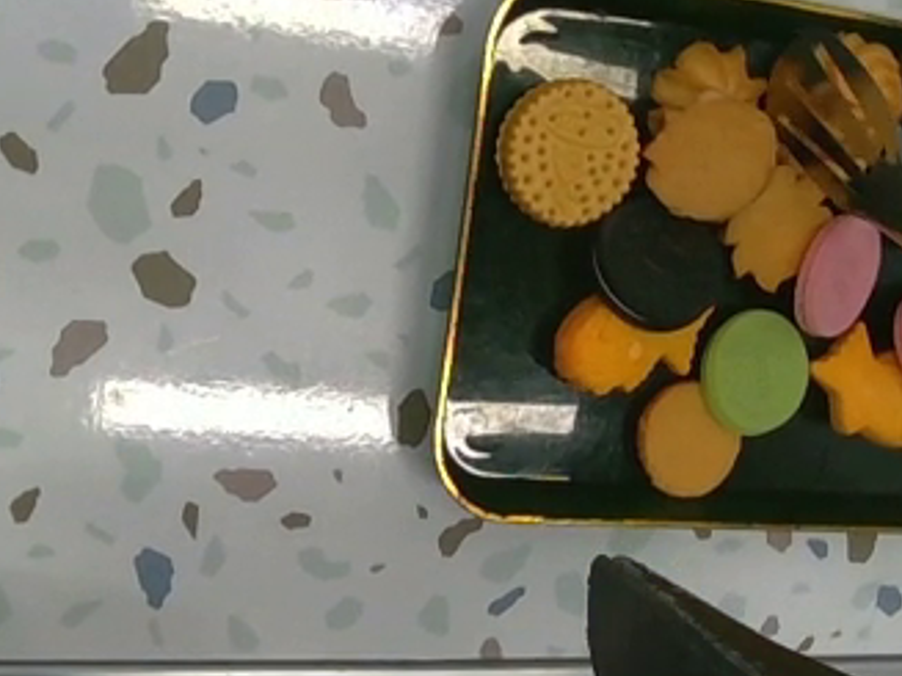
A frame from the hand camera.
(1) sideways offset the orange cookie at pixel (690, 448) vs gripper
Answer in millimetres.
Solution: 139 mm to the right
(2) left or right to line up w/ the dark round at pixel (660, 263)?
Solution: Right
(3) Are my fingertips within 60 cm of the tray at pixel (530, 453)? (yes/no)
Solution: Yes
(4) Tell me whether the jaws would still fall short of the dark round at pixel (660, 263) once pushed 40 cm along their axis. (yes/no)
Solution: No
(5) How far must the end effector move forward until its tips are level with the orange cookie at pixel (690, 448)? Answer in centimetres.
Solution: Around 16.3 cm
